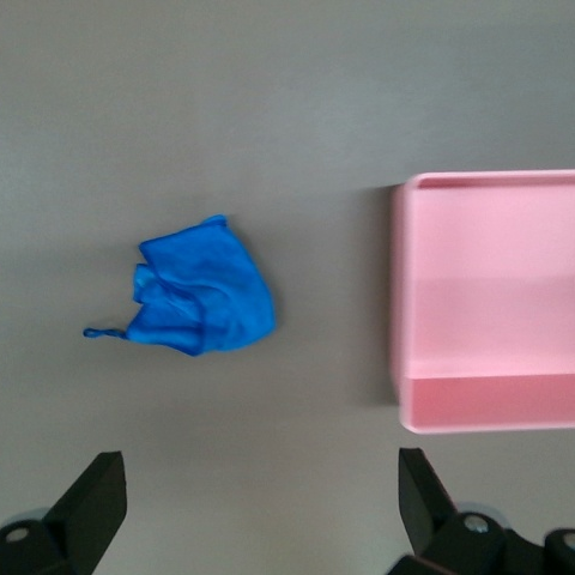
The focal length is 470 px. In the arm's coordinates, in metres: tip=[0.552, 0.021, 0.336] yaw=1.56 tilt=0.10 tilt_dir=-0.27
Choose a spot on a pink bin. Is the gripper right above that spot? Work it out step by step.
Pink bin: pixel (533, 310)
Spot straight below the gripper: (287, 277)
Error right in the image ≈ 0.271 m
Error up in the image ≈ -0.039 m
Image right, in the arm's axes = (cos(yaw), sin(yaw)) = (cos(1.56), sin(1.56)) = (0.011, 1.000)
Image up, in the arm's axes = (-sin(yaw), cos(yaw)) = (-1.000, 0.011)
Move = error right × image right + error up × image up = 0.271 × (0.011, 1.000) + (-0.039) × (-1.000, 0.011) = (0.042, 0.271) m
Goal = tip + move = (0.552, 0.021) + (0.042, 0.271) = (0.594, 0.292) m
Distance to move = √(0.042² + 0.271²) = 0.274 m
Lined up (within 0.02 m)? 0.274 ≥ 0.02, so no
